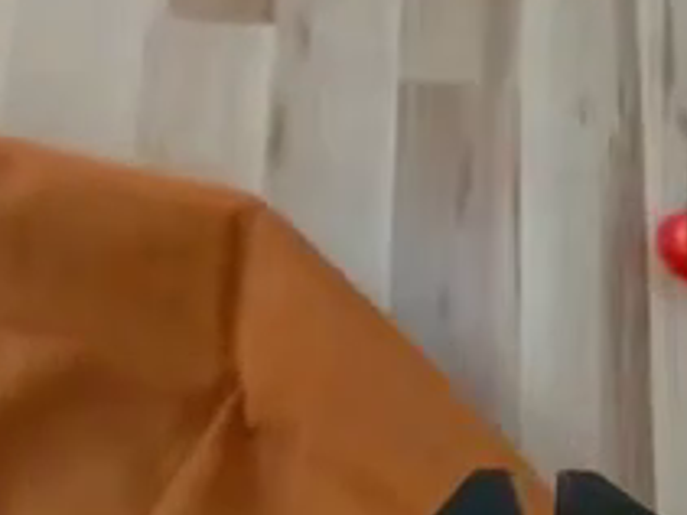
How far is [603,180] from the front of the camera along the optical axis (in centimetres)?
36.6

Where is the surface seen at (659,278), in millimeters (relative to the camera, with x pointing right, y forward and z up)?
(109, 353, -7)

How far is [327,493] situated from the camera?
0.32 metres

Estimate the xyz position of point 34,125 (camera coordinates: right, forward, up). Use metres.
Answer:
(-0.103, 0.373, 0.044)

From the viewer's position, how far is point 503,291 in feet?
1.15

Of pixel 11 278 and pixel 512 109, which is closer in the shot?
pixel 11 278

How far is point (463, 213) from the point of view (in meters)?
0.36

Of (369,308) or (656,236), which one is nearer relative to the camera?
(369,308)

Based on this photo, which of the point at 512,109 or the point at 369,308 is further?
the point at 512,109

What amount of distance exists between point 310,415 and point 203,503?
0.135ft

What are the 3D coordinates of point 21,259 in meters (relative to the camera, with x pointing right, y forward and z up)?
(-0.095, 0.326, -0.001)

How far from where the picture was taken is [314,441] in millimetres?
316

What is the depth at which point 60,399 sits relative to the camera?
31.8 centimetres

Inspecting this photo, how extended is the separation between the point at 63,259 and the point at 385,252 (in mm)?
102

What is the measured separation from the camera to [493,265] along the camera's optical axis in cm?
35.5

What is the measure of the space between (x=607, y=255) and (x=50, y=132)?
19.3 centimetres

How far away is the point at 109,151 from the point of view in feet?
1.21

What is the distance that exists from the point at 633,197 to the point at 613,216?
1.1cm

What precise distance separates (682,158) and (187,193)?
0.17m

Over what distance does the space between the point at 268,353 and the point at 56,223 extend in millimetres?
73

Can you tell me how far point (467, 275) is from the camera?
1.160 feet
